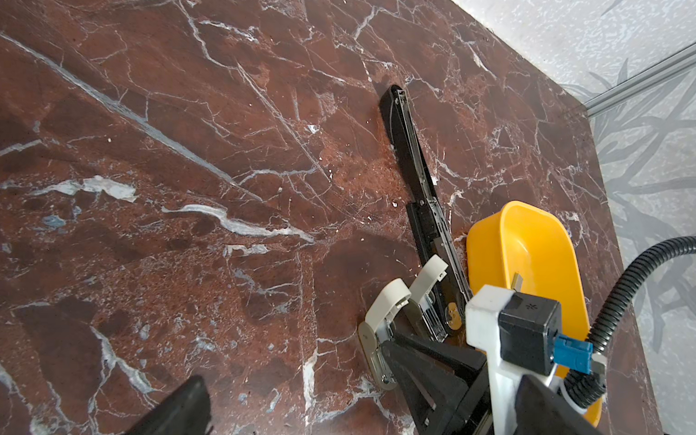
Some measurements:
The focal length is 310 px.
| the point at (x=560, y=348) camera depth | 162 millimeters |
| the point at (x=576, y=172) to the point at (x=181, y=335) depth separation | 419 millimeters |
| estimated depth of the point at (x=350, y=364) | 289 millimeters |
